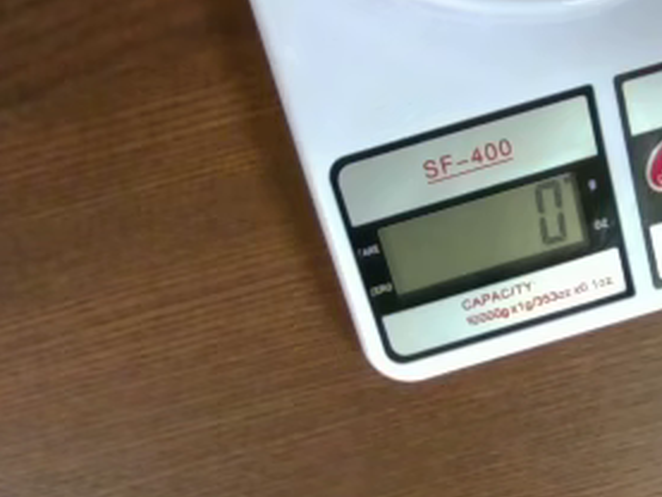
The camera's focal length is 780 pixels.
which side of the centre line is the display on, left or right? right
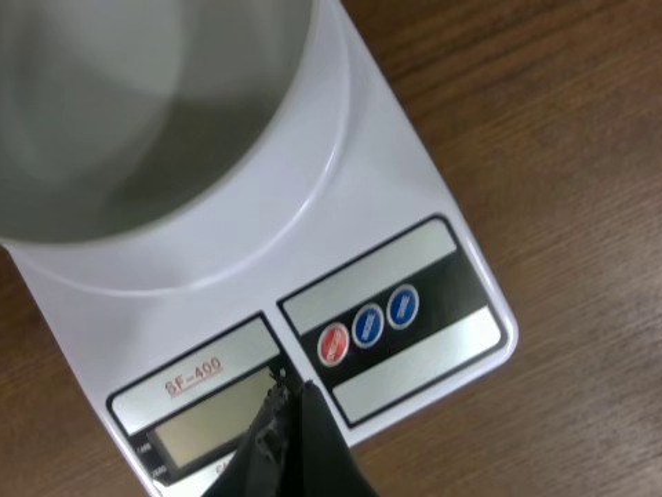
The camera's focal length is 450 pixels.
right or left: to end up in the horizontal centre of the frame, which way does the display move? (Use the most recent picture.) right
